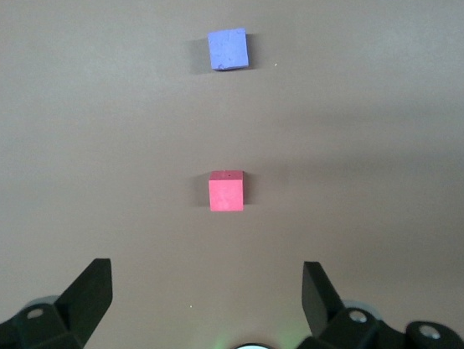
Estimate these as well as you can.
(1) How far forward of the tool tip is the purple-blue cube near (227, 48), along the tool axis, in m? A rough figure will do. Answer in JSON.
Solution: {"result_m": 0.38}
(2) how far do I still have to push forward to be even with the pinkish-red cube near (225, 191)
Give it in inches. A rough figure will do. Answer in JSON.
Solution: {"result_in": 16}
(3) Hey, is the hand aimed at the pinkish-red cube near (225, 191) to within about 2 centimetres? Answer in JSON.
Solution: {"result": false}
